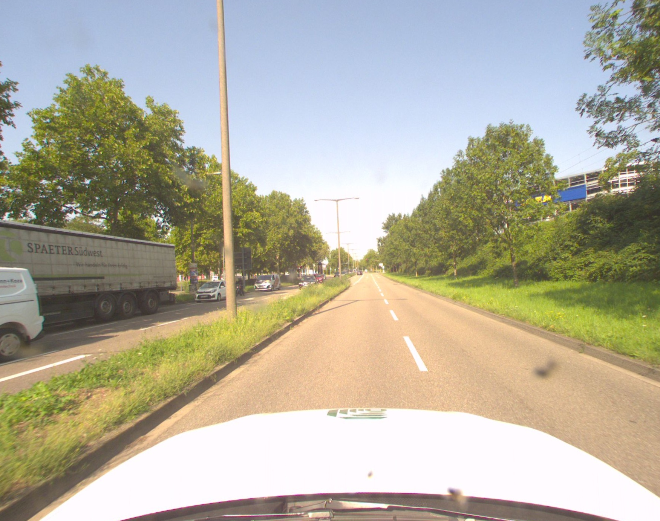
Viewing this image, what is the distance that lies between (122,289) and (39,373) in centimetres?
1043

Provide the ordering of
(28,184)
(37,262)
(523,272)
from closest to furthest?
(37,262) < (28,184) < (523,272)

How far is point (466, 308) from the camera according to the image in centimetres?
1442

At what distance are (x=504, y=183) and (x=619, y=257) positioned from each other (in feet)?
19.4

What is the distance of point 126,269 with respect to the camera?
643 inches

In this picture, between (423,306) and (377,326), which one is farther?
(423,306)

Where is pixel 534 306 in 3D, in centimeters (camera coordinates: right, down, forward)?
(617, 136, 1062)

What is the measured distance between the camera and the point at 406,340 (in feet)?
25.9

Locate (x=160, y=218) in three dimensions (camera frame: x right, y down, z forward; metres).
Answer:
(-11.12, -2.71, 24.97)

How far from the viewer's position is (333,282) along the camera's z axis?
30.5 m

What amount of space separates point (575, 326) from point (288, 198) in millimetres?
56717

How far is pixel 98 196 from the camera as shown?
65.1 feet

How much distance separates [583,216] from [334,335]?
20.5 m

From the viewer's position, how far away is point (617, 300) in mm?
10158

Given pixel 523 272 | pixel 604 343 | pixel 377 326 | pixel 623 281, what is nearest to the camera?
pixel 604 343

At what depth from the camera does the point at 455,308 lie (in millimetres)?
14676

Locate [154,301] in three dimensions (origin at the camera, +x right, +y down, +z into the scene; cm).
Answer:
(-852, 200, 1838)

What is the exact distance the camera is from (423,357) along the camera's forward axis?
646 cm

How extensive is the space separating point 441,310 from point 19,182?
810 inches

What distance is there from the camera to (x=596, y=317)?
8.27m

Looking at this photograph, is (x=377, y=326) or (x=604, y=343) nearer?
(x=604, y=343)

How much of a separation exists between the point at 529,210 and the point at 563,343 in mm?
11469

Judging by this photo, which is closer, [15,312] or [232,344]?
[232,344]
